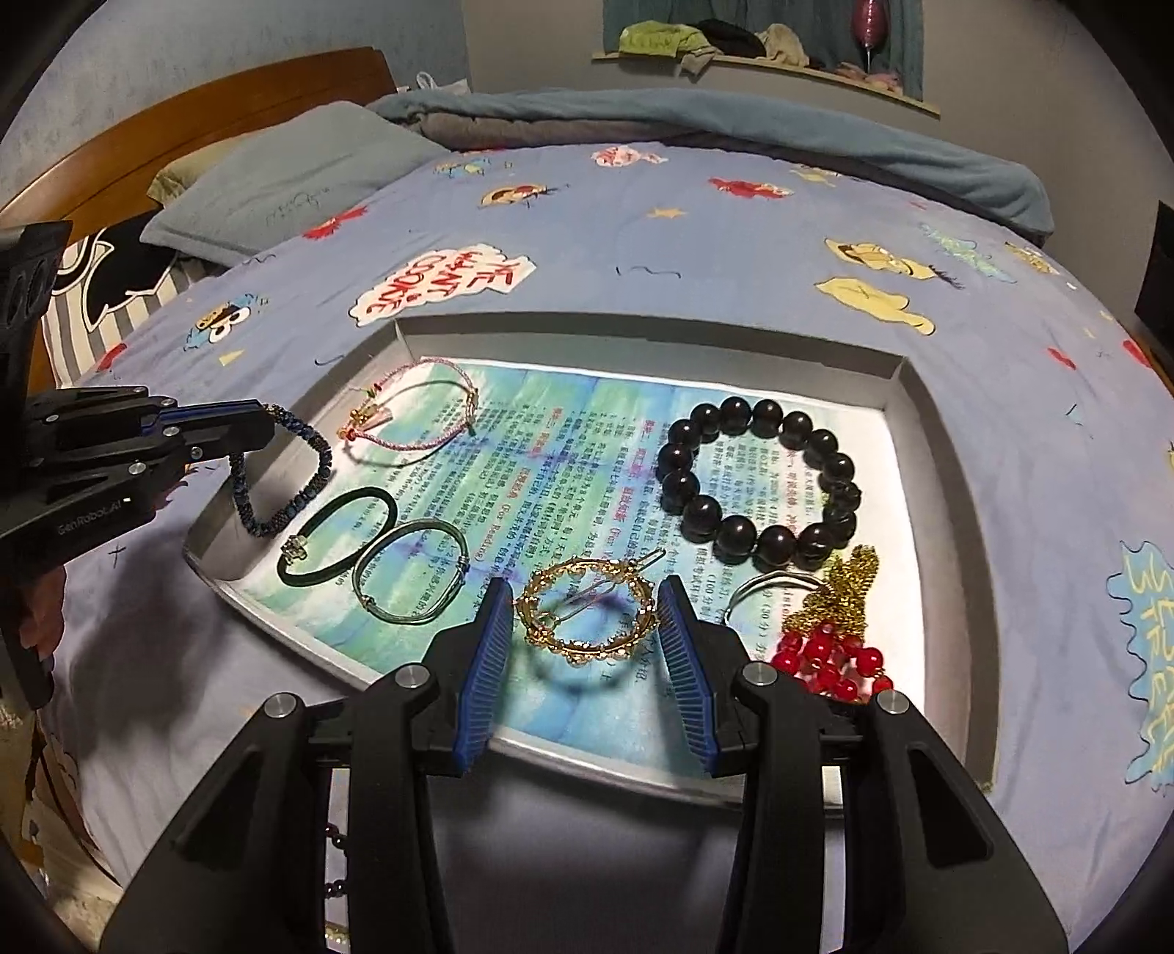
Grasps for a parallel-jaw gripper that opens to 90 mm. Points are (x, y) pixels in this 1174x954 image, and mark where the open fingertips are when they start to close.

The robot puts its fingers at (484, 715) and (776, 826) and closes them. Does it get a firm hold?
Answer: Yes

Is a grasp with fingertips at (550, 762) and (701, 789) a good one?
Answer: No

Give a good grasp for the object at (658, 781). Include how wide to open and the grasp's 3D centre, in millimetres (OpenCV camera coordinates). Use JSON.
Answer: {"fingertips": [[608, 829], [639, 727]], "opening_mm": 31, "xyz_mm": [11, 79, 101]}

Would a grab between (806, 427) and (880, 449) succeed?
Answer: No

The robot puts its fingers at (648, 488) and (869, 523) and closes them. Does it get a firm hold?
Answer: Yes

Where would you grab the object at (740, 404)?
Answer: [[795, 487], [880, 513]]

